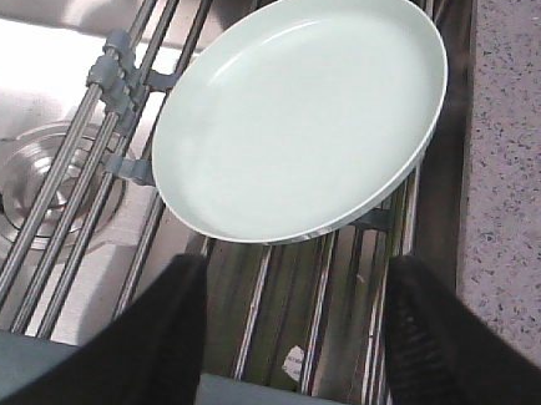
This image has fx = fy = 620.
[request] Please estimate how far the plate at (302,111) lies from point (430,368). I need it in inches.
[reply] Around 11.1 inches.
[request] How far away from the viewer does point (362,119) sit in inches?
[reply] About 13.4 inches from the camera.
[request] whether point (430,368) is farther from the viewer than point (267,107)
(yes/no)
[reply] No
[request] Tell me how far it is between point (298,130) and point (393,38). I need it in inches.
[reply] I get 3.1 inches.
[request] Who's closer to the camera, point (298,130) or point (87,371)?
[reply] Going with point (87,371).
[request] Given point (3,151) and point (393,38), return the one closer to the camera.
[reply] Closer: point (393,38)
